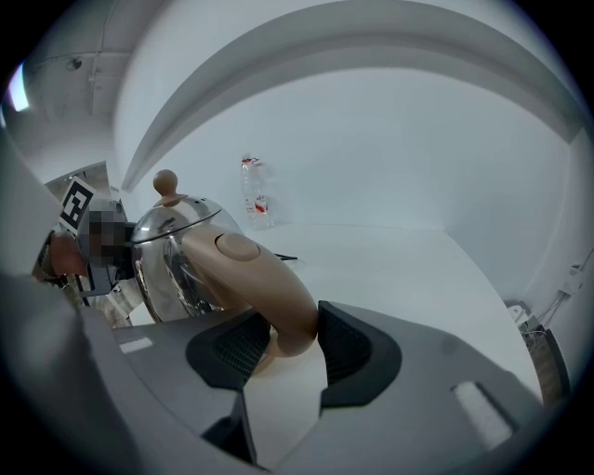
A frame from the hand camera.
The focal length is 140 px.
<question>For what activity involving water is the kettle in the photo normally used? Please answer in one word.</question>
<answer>Boiling</answer>
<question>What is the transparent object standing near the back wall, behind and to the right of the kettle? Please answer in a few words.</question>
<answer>A clear plastic bottle</answer>
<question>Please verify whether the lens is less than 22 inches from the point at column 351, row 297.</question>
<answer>Yes</answer>
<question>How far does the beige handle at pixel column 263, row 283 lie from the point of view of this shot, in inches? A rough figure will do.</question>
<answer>Approximately 3 inches</answer>
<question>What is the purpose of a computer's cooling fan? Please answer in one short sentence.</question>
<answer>It moves air to carry heat away from the components.</answer>
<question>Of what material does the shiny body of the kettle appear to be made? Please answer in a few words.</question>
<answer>Polished metal</answer>
